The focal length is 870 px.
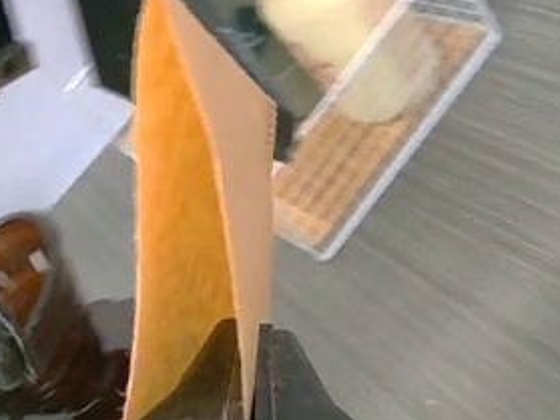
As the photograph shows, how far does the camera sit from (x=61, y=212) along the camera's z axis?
0.81 metres

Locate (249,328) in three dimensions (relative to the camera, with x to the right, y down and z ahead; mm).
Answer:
(-4, 17, 126)

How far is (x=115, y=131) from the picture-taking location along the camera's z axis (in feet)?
2.71

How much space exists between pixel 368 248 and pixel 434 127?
9.6 cm

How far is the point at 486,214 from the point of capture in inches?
20.36

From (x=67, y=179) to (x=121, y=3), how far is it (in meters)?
0.63

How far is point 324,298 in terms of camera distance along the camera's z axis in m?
0.55

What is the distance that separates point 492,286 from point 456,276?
1.02 inches

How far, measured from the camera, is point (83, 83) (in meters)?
0.85

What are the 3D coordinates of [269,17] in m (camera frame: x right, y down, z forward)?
(-0.007, -0.120, 0.546)

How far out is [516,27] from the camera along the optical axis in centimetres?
59.3

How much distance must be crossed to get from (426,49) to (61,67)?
1.354ft

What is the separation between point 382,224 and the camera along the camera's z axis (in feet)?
1.85

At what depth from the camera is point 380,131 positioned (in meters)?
0.59

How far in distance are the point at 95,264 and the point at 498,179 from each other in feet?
1.18

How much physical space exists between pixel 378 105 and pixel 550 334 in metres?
0.20

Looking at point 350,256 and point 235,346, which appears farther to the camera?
point 350,256

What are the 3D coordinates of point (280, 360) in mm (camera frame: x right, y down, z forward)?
(0, 21, 121)

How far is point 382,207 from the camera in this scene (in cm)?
57.0
